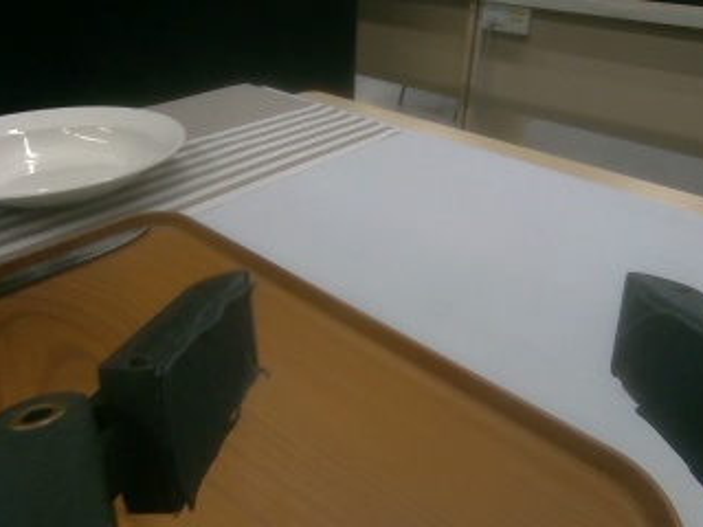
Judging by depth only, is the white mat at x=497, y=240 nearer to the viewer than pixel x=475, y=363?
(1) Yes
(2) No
(2)
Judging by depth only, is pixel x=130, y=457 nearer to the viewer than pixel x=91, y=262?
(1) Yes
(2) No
(1)
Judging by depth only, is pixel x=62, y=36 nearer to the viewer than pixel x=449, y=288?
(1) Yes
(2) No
(2)
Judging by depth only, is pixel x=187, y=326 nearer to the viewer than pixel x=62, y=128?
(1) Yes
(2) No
(1)
